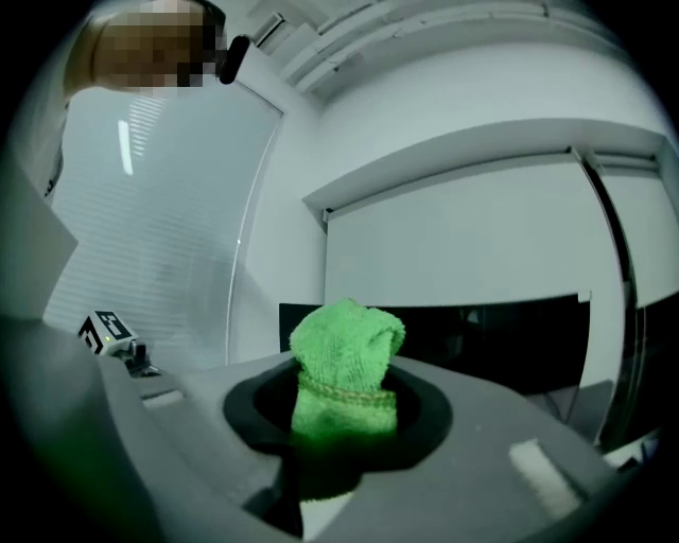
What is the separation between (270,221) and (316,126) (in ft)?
3.333

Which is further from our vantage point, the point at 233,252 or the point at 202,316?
the point at 233,252

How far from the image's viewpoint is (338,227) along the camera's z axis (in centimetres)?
84.0

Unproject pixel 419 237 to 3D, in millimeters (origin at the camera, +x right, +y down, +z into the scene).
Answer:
(304, -128, 576)

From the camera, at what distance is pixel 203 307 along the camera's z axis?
44.3 centimetres

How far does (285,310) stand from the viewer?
0.411 m

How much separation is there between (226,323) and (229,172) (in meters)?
0.628

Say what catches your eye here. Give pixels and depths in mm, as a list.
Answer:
- cloth (345, 366): 65 mm

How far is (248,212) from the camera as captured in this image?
60.9 cm

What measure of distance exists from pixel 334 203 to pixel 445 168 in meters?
0.580

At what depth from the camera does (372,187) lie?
2.379 ft

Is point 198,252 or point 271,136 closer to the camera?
point 198,252

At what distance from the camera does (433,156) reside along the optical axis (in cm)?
51.1

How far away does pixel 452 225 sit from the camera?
50.7 centimetres

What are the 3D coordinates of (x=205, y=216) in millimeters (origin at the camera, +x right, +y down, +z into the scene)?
(-500, -197, 473)

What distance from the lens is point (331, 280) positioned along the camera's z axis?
796mm

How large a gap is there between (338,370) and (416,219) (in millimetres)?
662
